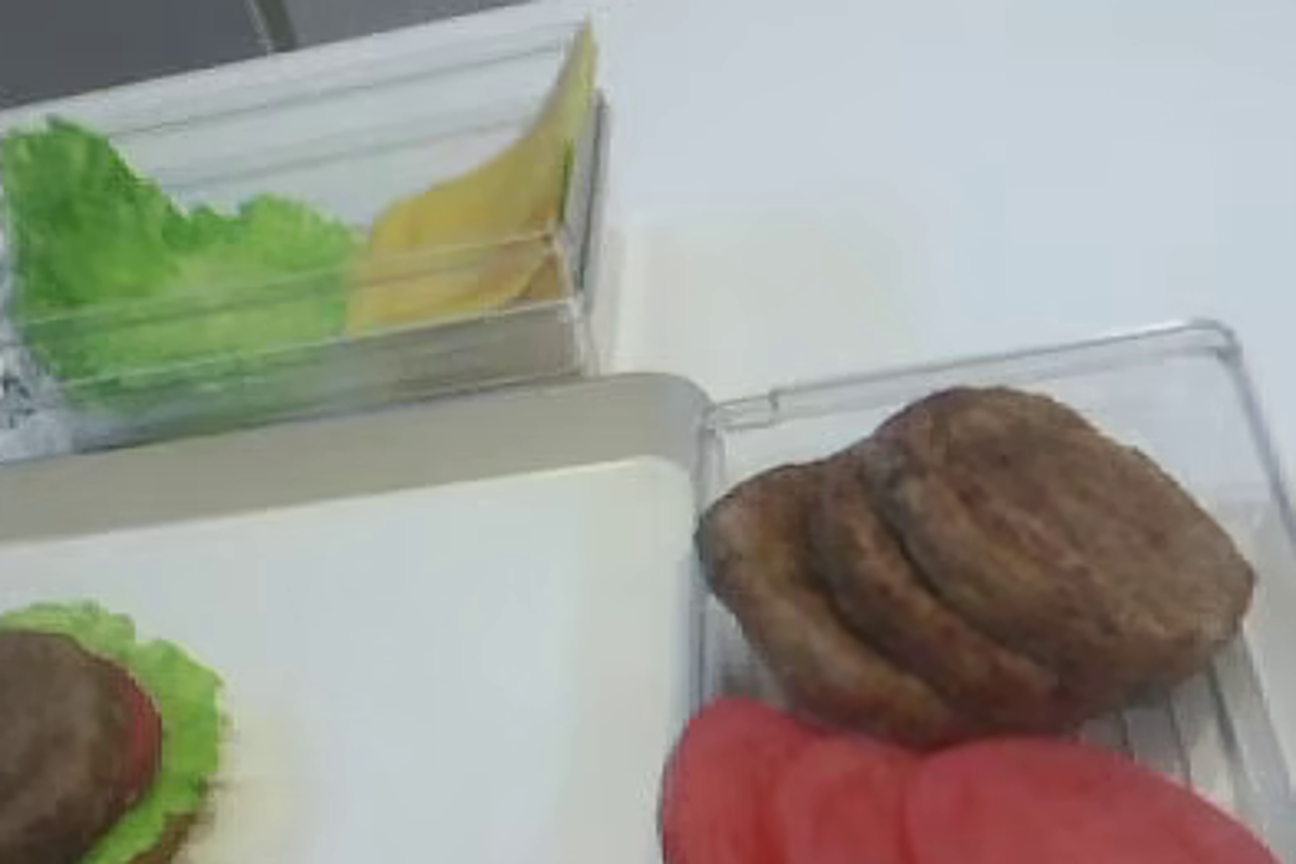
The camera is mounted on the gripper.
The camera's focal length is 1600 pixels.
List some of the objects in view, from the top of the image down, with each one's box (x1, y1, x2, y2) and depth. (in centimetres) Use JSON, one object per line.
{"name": "yellow cheese slice", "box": [350, 26, 597, 333], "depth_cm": 52.1}
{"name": "brown burger patty", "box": [867, 389, 1253, 706], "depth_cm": 36.4}
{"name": "brown burger patty", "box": [808, 445, 1072, 729], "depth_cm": 35.2}
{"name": "brown burger patty", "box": [696, 465, 970, 745], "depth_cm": 36.8}
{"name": "red tomato slice", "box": [115, 666, 162, 805], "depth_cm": 41.8}

